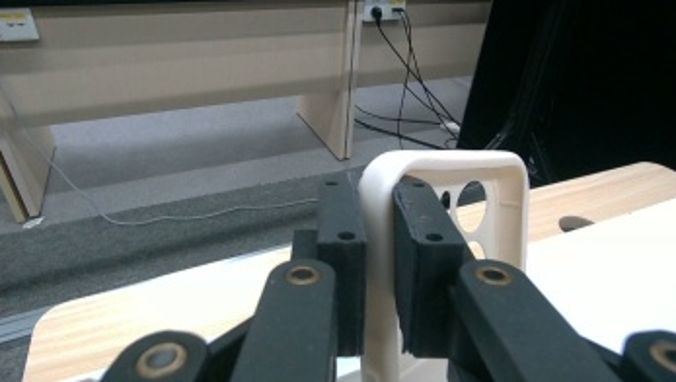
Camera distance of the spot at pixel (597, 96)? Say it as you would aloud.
One hundred twenty-three centimetres.
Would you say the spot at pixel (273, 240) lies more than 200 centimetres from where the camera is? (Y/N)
N.
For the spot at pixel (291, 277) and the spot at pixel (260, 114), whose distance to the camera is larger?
The spot at pixel (260, 114).
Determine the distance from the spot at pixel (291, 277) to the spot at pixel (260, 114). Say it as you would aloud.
Two hundred fourteen centimetres.
